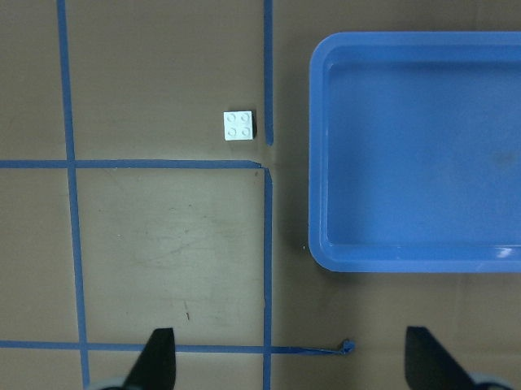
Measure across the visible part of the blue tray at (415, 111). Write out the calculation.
True size ≈ 24.5 cm
Opposite edges: (414, 32), (414, 271)
Apparent size = 271 − 32 = 239 px
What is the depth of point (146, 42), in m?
0.428
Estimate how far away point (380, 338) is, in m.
0.470
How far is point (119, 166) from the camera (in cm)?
45.4
